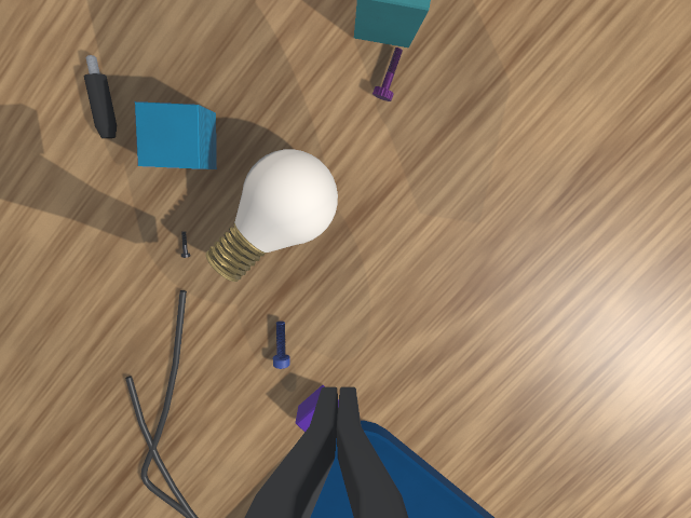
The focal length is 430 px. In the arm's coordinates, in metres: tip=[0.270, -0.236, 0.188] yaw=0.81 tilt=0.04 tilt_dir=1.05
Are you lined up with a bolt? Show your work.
Bolt: pixel (281, 348)
Where the gripper would land: (340, 314)
Gap right in the image ≈ -0.040 m
Gap up in the image ≈ -0.019 m
Image right, in the arm's axes = (cos(yaw), sin(yaw)) = (cos(0.81), sin(0.81)) = (0.689, 0.724)
Image up, in the arm's axes = (-sin(yaw), cos(yaw)) = (-0.724, 0.689)
Move = gap right × image right + gap up × image up = -0.040 × (0.689, 0.724) + (-0.019) × (-0.724, 0.689) = (-0.014, -0.042) m
Target = tip + move = (0.270, -0.236) + (-0.014, -0.042) = (0.256, -0.278) m
Length of the move = √((-0.014)² + (-0.042)²) = 0.044 m
Lined up (within 0.02 m)? 0.044 ≥ 0.02, so no
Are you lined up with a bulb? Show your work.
Bulb: pixel (276, 210)
Where the gripper would land: (340, 314)
Gap right in the image ≈ -0.031 m
Gap up in the image ≈ 0.076 m
Image right, in the arm's axes = (cos(yaw), sin(yaw)) = (cos(0.81), sin(0.81)) = (0.689, 0.724)
Image up, in the arm's axes = (-sin(yaw), cos(yaw)) = (-0.724, 0.689)
Move = gap right × image right + gap up × image up = -0.031 × (0.689, 0.724) + 0.076 × (-0.724, 0.689) = (-0.076, 0.030) m
Target = tip + move = (0.270, -0.236) + (-0.076, 0.030) = (0.194, -0.206) m
Length of the move = √((-0.076)² + 0.030²) = 0.082 m
Lined up (within 0.02 m)? 0.082 ≥ 0.02, so no
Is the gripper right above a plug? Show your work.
Plug: pixel (99, 99)
Where the gripper would land: (340, 314)
Gap right in the image ≈ -0.137 m
Gap up in the image ≈ 0.139 m
Image right, in the arm's axes = (cos(yaw), sin(yaw)) = (cos(0.81), sin(0.81)) = (0.689, 0.724)
Image up, in the arm's axes = (-sin(yaw), cos(yaw)) = (-0.724, 0.689)
Move = gap right × image right + gap up × image up = -0.137 × (0.689, 0.724) + 0.139 × (-0.724, 0.689) = (-0.195, -0.003) m
Target = tip + move = (0.270, -0.236) + (-0.195, -0.003) = (0.075, -0.239) m
Length of the move = √((-0.195)² + (-0.003)²) = 0.195 m
Lined up (within 0.02 m)? 0.195 ≥ 0.02, so no
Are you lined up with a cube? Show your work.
Cube: pixel (175, 136)
Where the gripper would land: (340, 314)
Gap right in the image ≈ -0.086 m
Gap up in the image ≈ 0.115 m
Image right, in the arm's axes = (cos(yaw), sin(yaw)) = (cos(0.81), sin(0.81)) = (0.689, 0.724)
Image up, in the arm's axes = (-sin(yaw), cos(yaw)) = (-0.724, 0.689)
Move = gap right × image right + gap up × image up = -0.086 × (0.689, 0.724) + 0.115 × (-0.724, 0.689) = (-0.143, 0.017) m
Target = tip + move = (0.270, -0.236) + (-0.143, 0.017) = (0.127, -0.219) m
Length of the move = √((-0.143)² + 0.017²) = 0.144 m
Lined up (within 0.02 m)? 0.144 ≥ 0.02, so no
